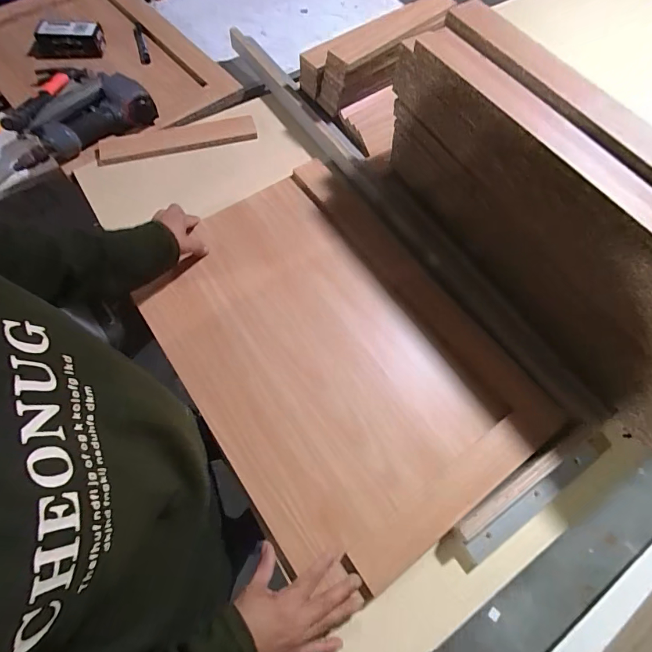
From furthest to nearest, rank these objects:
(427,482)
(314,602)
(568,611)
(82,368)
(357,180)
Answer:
(568,611) → (357,180) → (427,482) → (314,602) → (82,368)

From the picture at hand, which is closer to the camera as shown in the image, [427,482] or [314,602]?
[314,602]

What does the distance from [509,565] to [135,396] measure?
1.539 ft

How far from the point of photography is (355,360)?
577 millimetres

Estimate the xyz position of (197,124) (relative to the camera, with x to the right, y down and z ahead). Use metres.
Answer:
(-0.243, -0.382, 0.747)

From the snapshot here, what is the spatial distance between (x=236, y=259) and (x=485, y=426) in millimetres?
442

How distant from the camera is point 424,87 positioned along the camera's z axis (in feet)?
1.830

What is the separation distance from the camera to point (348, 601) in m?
0.437

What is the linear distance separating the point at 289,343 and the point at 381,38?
553 millimetres

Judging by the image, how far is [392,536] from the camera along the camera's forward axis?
47.1 centimetres

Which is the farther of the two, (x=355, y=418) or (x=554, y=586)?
(x=554, y=586)

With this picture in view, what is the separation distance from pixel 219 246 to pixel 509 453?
1.695ft

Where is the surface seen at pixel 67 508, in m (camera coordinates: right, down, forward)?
(-0.142, 0.100, 0.215)

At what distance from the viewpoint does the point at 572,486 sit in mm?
506

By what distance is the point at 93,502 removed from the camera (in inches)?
9.18

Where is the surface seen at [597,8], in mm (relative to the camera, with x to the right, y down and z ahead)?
(748, -876, 1086)

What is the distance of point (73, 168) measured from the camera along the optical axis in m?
0.708

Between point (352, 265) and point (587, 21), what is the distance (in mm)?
1113

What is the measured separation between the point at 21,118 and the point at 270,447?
745 mm

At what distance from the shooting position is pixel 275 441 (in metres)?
0.527

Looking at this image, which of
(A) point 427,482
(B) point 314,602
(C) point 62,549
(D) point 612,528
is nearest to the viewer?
(C) point 62,549

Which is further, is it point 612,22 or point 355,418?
point 612,22

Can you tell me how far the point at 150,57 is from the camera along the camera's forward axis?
849 mm
